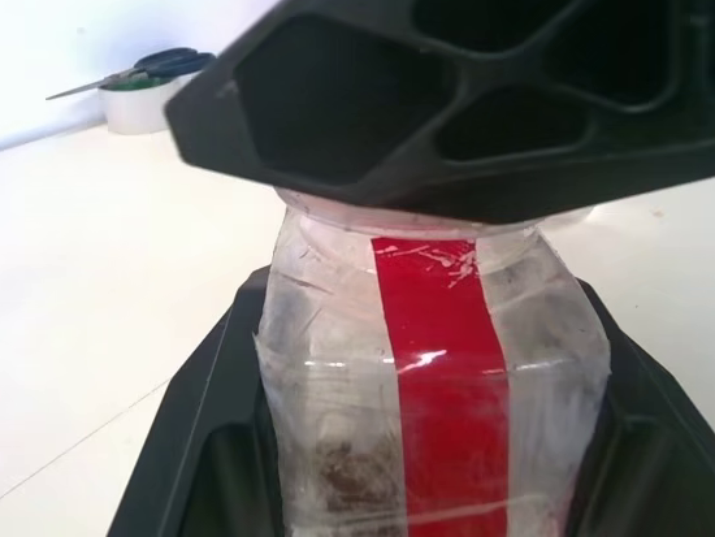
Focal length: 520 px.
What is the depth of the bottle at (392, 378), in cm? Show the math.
Physical span ≈ 4.1 cm
Edges: (260, 360), (598, 407)
Apparent span = √((598 - 260)² + (407 - 360)²) = 341 px
Distance from the camera = focal length · physical span / apparent span = 520 · 4.1 / 341 = 6.3 cm
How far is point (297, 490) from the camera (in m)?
0.064
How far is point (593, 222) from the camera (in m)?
0.350
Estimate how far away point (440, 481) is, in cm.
6.1
